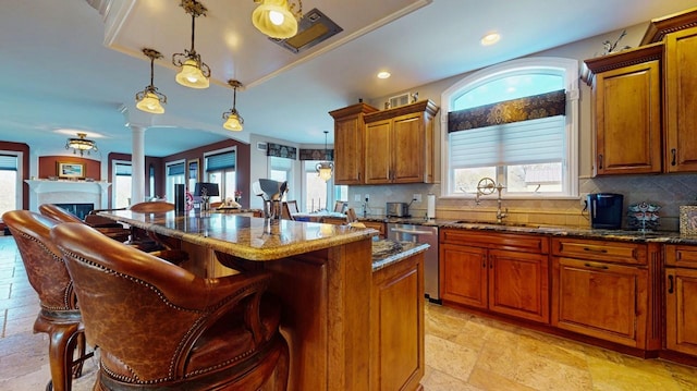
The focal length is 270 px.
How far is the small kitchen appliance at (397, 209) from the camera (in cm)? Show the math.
Edge pixels: (385, 209), (409, 209)
True span ≈ 32.4 cm
Apparent span = 409 - 385 = 24 px
Distance = focal length * true span / apparent span = 270 * 32.4 / 24 = 364.5 cm
